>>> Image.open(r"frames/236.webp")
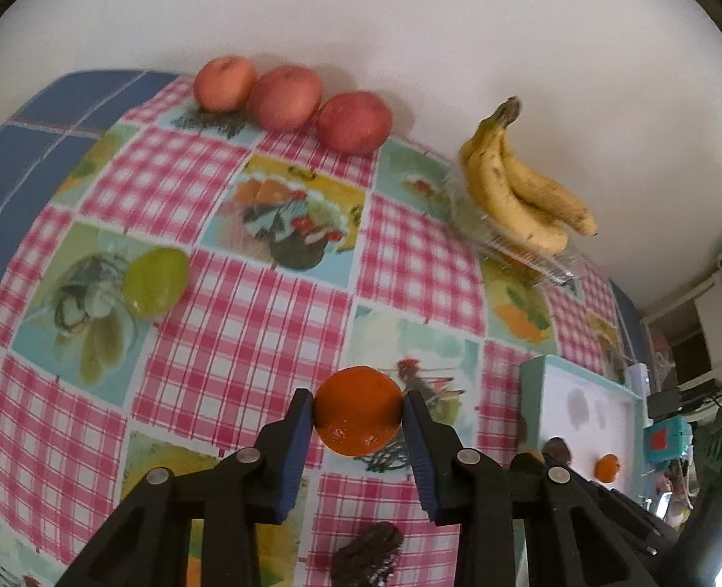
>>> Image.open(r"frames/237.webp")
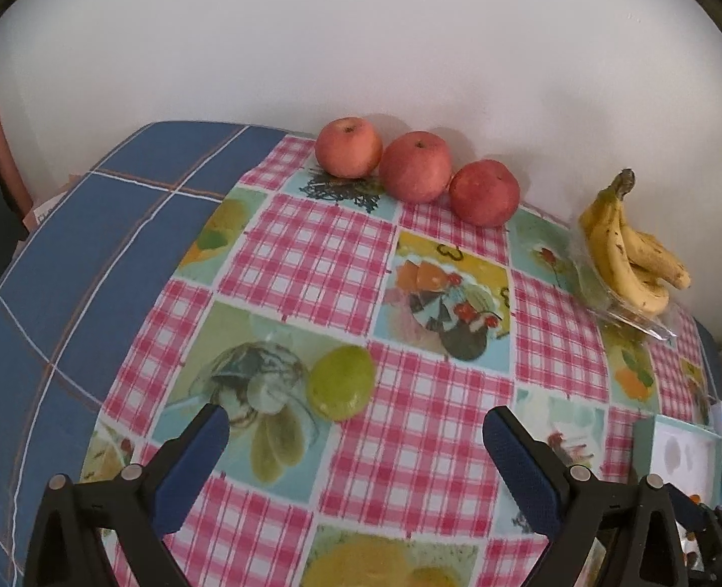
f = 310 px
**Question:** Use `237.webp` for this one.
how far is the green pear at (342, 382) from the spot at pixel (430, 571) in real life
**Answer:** 14.4 centimetres

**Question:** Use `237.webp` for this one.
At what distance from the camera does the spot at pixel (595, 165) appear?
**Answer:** 28.6 centimetres

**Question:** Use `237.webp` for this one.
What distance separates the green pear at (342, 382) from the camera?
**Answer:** 17.0 centimetres

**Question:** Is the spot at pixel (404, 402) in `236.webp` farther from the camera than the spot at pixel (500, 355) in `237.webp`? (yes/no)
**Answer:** no

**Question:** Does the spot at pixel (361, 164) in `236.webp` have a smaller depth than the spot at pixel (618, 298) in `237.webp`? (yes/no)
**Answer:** no

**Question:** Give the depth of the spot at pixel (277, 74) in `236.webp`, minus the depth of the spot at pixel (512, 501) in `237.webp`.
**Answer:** 7.8 centimetres

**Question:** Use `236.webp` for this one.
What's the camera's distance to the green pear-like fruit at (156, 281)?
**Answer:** 14.9 centimetres

